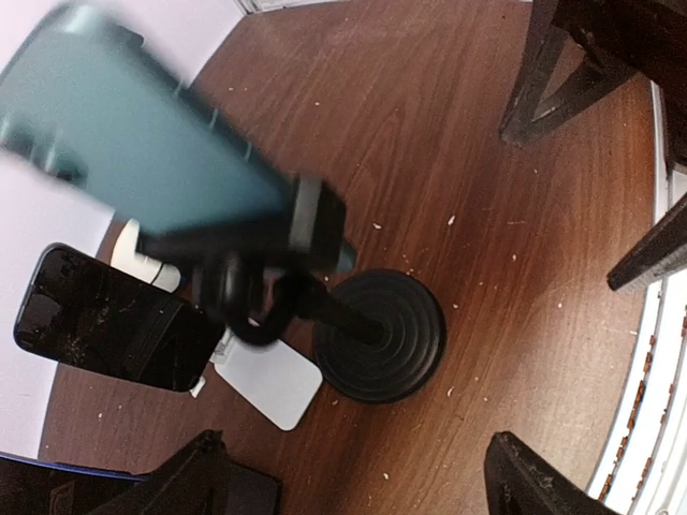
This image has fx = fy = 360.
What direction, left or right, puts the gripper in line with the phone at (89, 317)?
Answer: The answer is left.
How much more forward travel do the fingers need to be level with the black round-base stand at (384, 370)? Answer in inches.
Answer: About 6.1 inches, forward only.
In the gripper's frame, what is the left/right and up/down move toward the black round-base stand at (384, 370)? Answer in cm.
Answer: It's 2.2 centimeters right and 9.9 centimeters down.
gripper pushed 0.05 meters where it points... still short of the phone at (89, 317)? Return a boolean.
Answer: true
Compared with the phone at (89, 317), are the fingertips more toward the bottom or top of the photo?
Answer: The fingertips are nearer the bottom of the photo than the phone at (89, 317).
